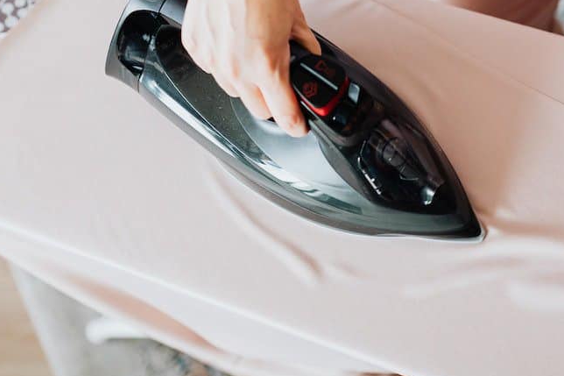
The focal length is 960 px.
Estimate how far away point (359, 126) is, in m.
0.598
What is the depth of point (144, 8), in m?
0.640
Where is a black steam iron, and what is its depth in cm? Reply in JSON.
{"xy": [333, 97], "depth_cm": 59.0}
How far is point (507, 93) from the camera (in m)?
0.666
